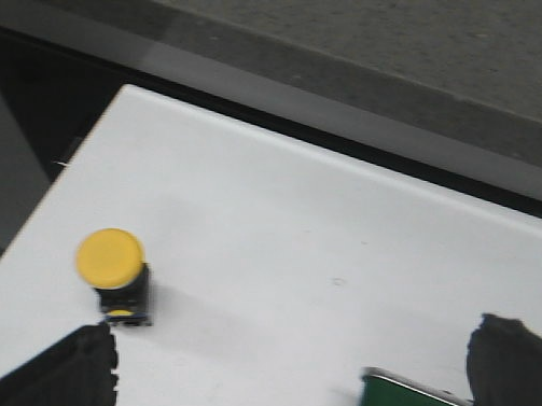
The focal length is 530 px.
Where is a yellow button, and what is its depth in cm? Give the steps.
Pixel: (111, 253)
Edge pixels: (77, 258), (142, 258)
Size in pixels = 142 - 77 = 65 px
True size ~ 3.6 cm
Distance = focal length * true size / size in pixels = 530 * 3.6 / 65 = 29.4 cm
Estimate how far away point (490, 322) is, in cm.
10.0
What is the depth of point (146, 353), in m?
0.354
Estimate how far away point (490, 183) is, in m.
0.435
